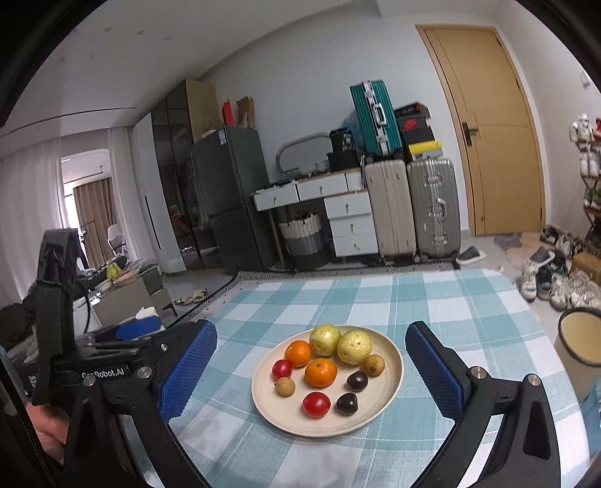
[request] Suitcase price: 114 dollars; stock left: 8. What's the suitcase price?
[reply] The suitcase price is 114 dollars.
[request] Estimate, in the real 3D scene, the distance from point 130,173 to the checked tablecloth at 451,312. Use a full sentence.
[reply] Between point 130,173 and the checked tablecloth at 451,312, the distance is 14.2 feet.
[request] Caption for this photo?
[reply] An open gripper faces a plate of colourful fruit on a table in a lived-in room.
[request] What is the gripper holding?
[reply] The gripper is open and isn't holding anything.
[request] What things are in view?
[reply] A plate of round fruit on a checked cloth, suitcases, a white desk, a dark fridge, shoes, a wooden door and a gripper.
